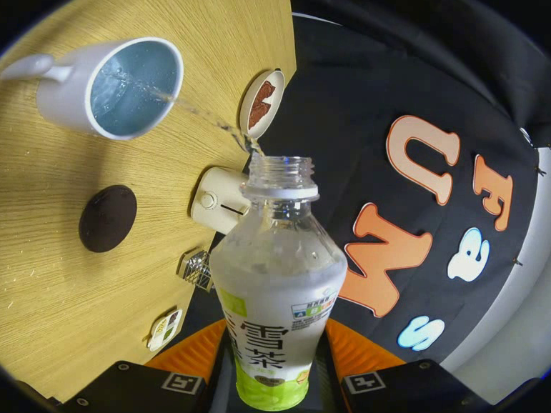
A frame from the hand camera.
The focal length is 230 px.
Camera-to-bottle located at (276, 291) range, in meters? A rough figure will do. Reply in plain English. From the lens, the bottle located at (276, 291) is about 0.08 m away.
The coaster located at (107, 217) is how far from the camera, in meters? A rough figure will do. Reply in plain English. From the lens, the coaster located at (107, 217) is about 0.25 m away.
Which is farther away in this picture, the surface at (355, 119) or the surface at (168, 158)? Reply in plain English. Of the surface at (355, 119) and the surface at (168, 158), the camera is farther from the surface at (355, 119).
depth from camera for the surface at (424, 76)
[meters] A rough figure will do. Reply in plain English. The surface at (424, 76) sits 0.71 m from the camera.
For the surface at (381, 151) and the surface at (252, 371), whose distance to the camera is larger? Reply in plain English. Of the surface at (381, 151) and the surface at (252, 371), the more remote from the camera is the surface at (381, 151).
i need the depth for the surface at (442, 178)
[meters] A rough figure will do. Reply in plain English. The estimated depth of the surface at (442, 178) from the camera is 0.69 m.
